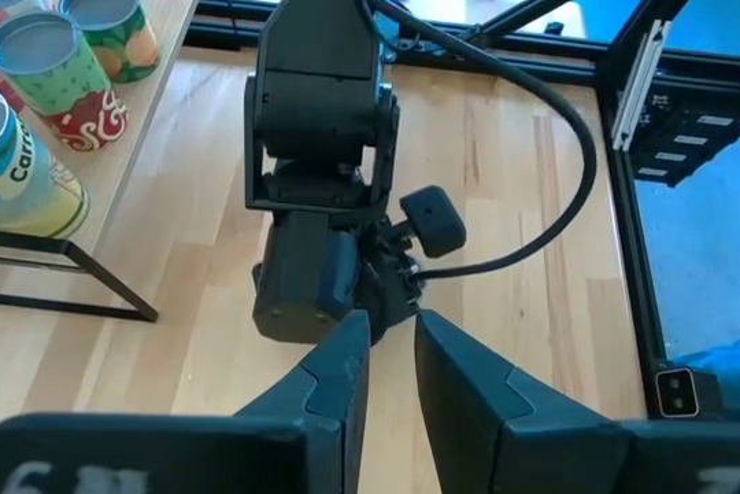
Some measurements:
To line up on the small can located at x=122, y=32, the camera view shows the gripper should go up.
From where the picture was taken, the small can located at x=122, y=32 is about 37 centimeters away.
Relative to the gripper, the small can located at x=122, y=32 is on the left.
